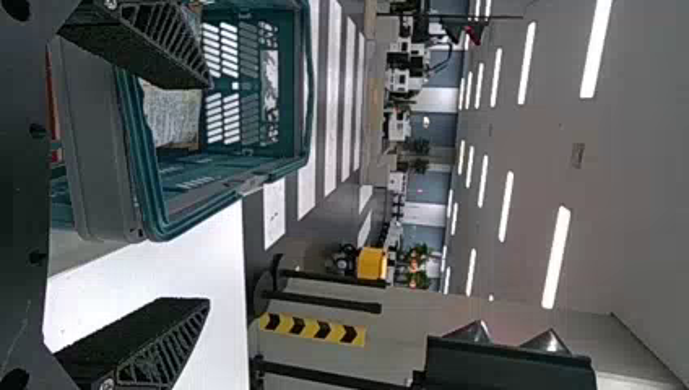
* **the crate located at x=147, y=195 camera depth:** 19cm
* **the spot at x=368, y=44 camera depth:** 614cm
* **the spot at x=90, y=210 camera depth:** 19cm
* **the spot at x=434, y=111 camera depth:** 1259cm
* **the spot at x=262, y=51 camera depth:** 45cm
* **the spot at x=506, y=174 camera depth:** 641cm
